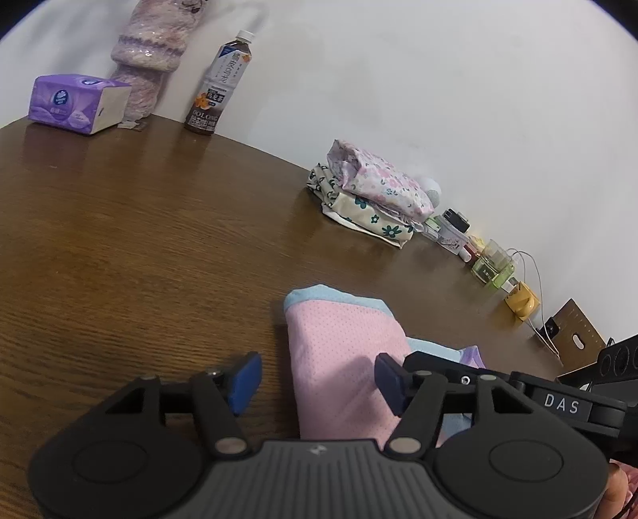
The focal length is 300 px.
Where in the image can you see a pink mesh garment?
[339,347]

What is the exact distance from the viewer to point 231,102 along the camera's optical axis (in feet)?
1.603

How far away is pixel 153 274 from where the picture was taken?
18.2 cm

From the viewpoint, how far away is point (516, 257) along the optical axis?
948 millimetres

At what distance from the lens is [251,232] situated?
29.3cm

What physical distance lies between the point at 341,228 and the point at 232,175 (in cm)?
17.6

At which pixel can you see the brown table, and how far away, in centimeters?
(140,248), 19.2 centimeters

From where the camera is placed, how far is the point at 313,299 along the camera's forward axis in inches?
7.82

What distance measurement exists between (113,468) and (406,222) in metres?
0.493

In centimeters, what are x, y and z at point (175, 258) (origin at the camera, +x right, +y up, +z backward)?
(-10.9, 2.3, -20.6)

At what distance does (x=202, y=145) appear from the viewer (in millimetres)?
419

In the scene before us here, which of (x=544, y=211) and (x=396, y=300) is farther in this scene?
(x=544, y=211)

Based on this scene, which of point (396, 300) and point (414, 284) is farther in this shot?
point (414, 284)

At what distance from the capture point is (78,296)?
0.441 ft

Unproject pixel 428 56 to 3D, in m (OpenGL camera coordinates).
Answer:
(0.249, 0.526, -0.482)

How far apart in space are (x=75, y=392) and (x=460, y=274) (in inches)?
27.99

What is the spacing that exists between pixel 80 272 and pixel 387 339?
21.0cm

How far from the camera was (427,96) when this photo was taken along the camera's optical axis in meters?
0.552

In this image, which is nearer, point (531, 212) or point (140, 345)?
point (140, 345)
